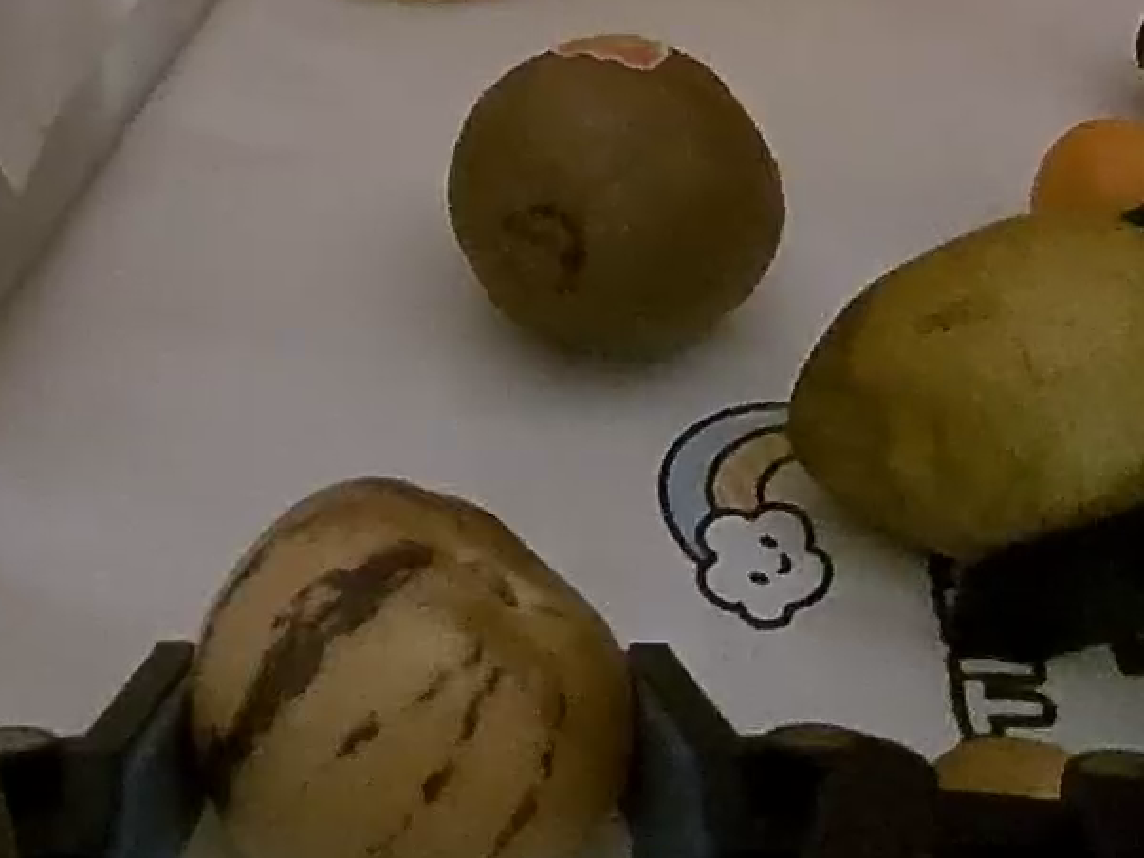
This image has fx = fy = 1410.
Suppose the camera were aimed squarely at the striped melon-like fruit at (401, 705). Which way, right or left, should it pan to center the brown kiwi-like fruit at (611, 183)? right
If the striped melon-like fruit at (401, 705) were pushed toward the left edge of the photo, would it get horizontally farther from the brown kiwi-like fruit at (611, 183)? yes
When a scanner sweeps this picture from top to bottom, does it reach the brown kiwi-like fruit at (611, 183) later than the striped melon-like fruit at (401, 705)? no
